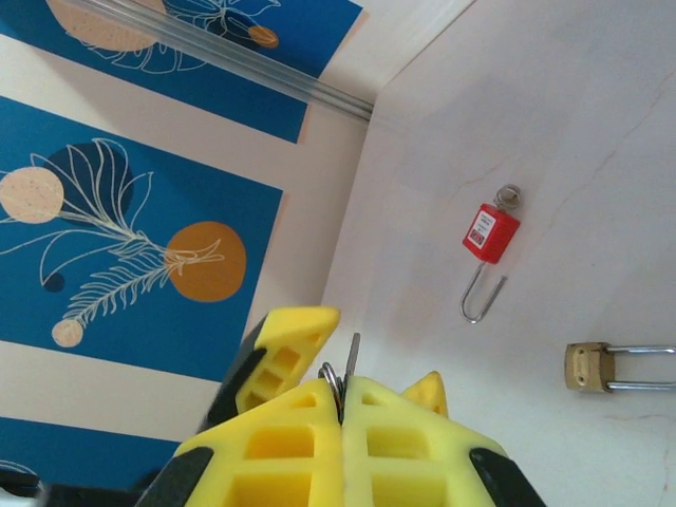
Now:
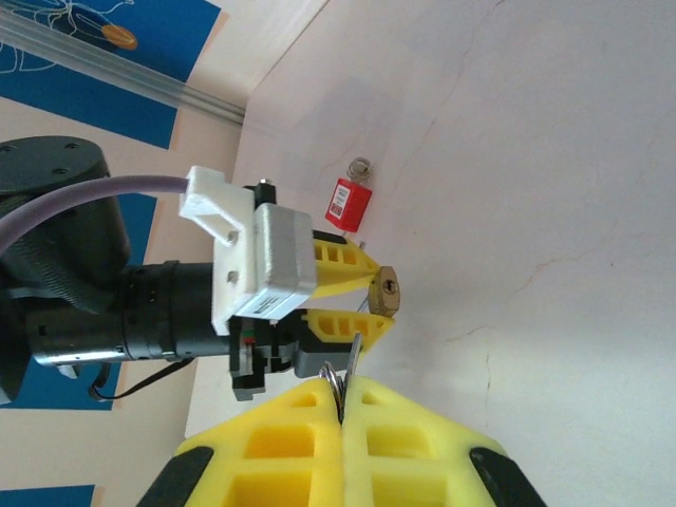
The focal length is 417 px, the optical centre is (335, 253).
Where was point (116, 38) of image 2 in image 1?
[260, 38]
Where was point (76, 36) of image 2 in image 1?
[226, 37]
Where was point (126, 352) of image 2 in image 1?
moved
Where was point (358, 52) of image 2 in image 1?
[513, 59]
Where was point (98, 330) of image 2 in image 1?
moved
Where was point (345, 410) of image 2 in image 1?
on the gripper
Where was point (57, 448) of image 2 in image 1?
[185, 410]
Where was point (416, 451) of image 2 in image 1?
on the gripper
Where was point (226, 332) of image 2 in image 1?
hidden
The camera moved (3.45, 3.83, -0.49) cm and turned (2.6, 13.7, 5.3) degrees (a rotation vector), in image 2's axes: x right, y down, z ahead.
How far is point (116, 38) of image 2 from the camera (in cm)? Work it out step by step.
Match in image 1: (260, 38)
Lens distortion: small
Corrected for the turn = (260, 38) rotated by (-2.6, -13.7, -5.3) degrees = (133, 58)
Shift in y = 58 − 38 = 20 px
Pixels from centre = 58 − 253 = -195 px
Depth = (focal length × move down − pixels from centre × move ahead) / shift = (417 × 3.83 − (-195) × (-0.49)) / 20 = (1597.11 − 95.55) / 20 = 1501.56 / 20 = 75.1 cm
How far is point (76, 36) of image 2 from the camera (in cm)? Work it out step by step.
Match in image 1: (226, 37)
Lens distortion: small
Corrected for the turn = (226, 37) rotated by (-2.6, -13.7, -5.3) degrees = (93, 56)
Shift in y = 56 − 36 = 20 px
Pixels from centre = 56 − 253 = -197 px
Depth = (focal length × move down − pixels from centre × move ahead) / shift = (417 × 3.83 − (-197) × (-0.49)) / 20 = (1597.11 − 96.53) / 20 = 1500.58 / 20 = 75.0 cm
